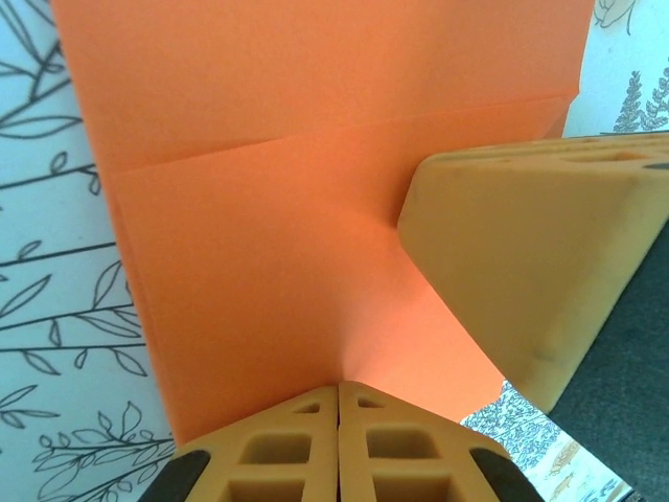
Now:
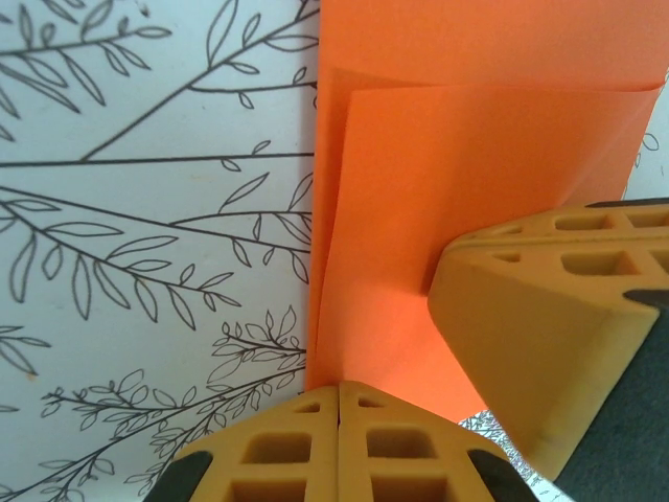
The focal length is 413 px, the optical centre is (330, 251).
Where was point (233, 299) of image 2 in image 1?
[46, 411]
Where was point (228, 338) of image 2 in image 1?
[52, 450]
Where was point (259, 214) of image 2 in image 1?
[53, 320]
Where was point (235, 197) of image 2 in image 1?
[11, 308]
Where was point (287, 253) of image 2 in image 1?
[108, 351]
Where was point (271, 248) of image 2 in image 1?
[82, 350]
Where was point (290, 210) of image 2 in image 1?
[95, 308]
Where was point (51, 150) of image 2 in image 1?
out of view
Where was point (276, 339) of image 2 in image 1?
[120, 437]
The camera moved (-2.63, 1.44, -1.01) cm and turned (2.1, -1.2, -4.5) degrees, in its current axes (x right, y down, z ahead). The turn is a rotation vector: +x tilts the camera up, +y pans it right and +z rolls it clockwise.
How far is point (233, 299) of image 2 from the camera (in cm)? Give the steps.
Same point in image 1: (46, 411)
Lens distortion: small
Corrected for the turn = (46, 411) rotated by (-2.1, 1.2, 4.5) degrees = (43, 404)
Shift in x = 43 − 233 = -190 px
Pixels from centre = 43 − 330 = -287 px
Depth = (focal length × move right − pixels from centre × move ahead) / shift = (413 × (-2.63) − (-287) × (-1.01)) / (-190) = (-1086.19 − 289.87) / (-190) = -1376.06 / (-190) = 7.2 cm
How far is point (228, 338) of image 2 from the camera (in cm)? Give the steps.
Same point in image 1: (52, 450)
Lens distortion: small
Corrected for the turn = (52, 450) rotated by (-2.1, 1.2, 4.5) degrees = (44, 444)
Shift in x = 44 − 228 = -184 px
Pixels from centre = 44 − 330 = -286 px
Depth = (focal length × move right − pixels from centre × move ahead) / shift = (413 × (-2.63) − (-286) × (-1.01)) / (-184) = (-1086.19 − 288.86) / (-184) = -1375.05 / (-184) = 7.5 cm
